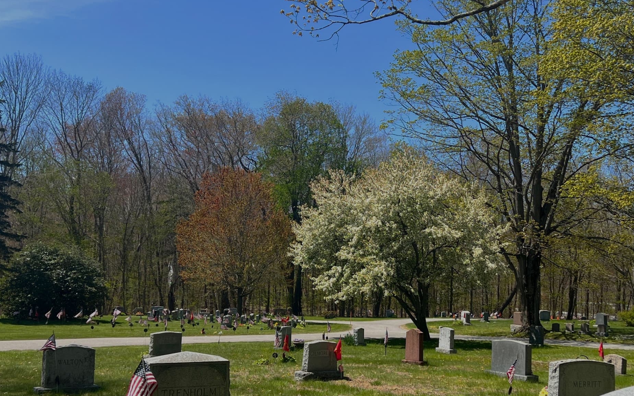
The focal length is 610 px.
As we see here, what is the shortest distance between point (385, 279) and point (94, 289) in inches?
822

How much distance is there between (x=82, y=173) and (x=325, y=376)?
3857cm

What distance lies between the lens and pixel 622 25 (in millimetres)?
15806

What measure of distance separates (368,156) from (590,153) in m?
31.8

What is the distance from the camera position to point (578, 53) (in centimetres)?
1738

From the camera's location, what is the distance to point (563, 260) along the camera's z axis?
32583 mm

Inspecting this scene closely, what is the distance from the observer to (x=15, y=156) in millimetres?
48029

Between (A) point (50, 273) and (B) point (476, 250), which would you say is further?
(A) point (50, 273)

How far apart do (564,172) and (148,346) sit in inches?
715

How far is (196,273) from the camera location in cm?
4176

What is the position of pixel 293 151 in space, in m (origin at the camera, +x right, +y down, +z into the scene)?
(-1.92, -3.79, 50.04)

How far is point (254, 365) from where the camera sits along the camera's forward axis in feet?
51.3

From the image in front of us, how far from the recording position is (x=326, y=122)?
1976 inches

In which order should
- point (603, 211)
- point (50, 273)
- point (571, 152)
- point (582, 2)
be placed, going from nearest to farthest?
point (582, 2) < point (603, 211) < point (571, 152) < point (50, 273)

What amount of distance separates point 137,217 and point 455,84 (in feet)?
107

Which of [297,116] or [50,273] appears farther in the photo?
[297,116]

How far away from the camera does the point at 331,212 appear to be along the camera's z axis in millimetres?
26075

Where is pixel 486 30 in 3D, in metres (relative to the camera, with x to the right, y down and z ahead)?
(7.42, -7.35, 26.55)

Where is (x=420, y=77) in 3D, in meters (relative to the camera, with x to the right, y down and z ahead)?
(4.54, -5.28, 26.57)

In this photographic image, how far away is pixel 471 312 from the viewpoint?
53.9 meters

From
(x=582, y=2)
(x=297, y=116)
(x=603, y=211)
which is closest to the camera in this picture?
(x=582, y=2)

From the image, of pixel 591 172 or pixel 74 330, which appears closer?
pixel 591 172

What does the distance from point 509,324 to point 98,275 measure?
2495 cm
